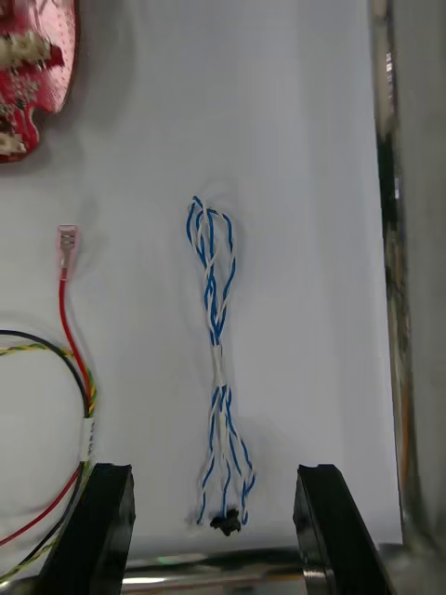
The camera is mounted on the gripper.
Measured from the camera, pixel (254, 566) is 7.0 inches away.
Of the two, pixel (144, 509) and pixel (365, 65), the one nearest the camera is pixel (365, 65).
The camera's distance to pixel (187, 465) comes out to 6.7 inches.
The camera sees pixel (149, 300) at a depth of 5.9 inches.
Relative to the camera, pixel (47, 231) sits at a depth of 5.7 inches.
Pixel (360, 271) lies at roughly 5.7 inches from the camera.
